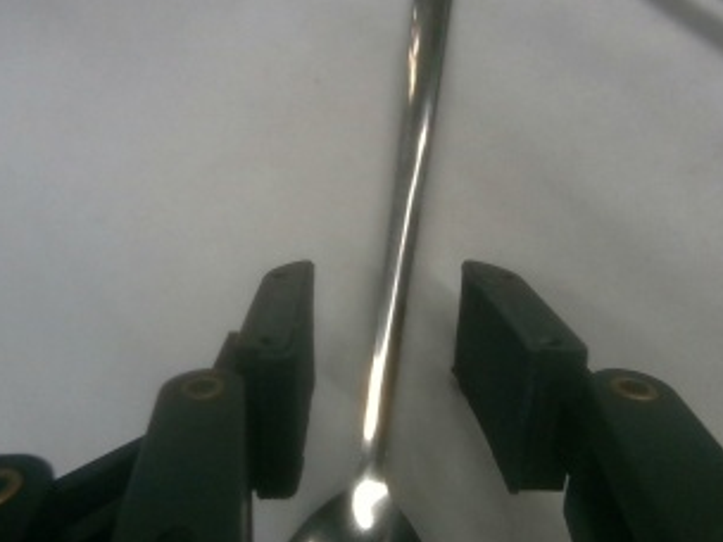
At what distance from the camera does the point at [124, 115] appear?
The scene depth at the point at [124, 115] is 136mm.
Distance from the point at [196, 146] to the point at [191, 208]?
The distance from the point at [191, 208] to the point at [196, 146] is 17mm.
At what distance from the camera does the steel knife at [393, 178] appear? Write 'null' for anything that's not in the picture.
null
Give a pixel on a spoon, and its distance along the optical axis in millimetres. Write 'null' for anything that's not in the picture.
[395, 291], 119mm
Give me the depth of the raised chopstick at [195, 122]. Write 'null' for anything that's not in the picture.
null
